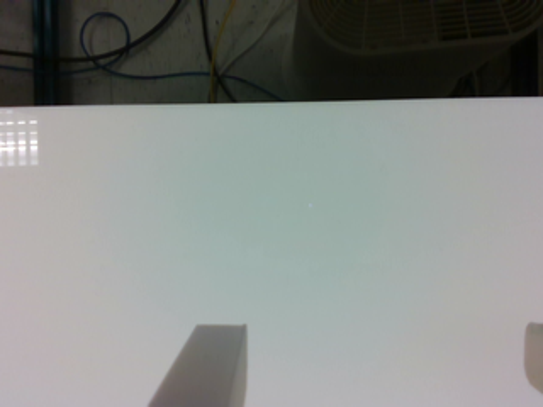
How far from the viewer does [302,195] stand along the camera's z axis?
30.6 centimetres

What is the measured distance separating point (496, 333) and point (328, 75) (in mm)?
700

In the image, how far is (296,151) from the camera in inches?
12.04

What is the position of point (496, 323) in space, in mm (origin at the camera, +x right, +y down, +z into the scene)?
(130, 70, 306)

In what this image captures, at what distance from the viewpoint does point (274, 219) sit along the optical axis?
30.6 cm

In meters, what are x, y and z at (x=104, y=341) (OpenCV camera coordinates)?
(-0.099, 0.081, 0.307)

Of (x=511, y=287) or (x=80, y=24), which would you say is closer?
(x=511, y=287)

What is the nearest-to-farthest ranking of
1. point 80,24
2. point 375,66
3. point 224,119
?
point 224,119, point 375,66, point 80,24

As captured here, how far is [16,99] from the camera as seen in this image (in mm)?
1276

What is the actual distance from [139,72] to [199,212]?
1.063 meters

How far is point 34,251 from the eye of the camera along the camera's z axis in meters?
0.307

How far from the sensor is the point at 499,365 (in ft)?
1.004

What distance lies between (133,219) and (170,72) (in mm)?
1039

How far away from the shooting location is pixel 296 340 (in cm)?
30.6

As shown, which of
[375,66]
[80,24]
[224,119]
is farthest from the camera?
[80,24]

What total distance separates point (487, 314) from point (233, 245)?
0.505 feet

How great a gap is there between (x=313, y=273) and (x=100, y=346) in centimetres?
13.1

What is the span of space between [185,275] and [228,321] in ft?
0.120

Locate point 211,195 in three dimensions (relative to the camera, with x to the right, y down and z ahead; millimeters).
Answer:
(-36, -4, 306)

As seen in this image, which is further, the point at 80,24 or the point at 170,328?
the point at 80,24

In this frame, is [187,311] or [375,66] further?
[375,66]

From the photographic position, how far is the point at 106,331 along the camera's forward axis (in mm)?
307

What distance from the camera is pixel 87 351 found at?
12.08 inches
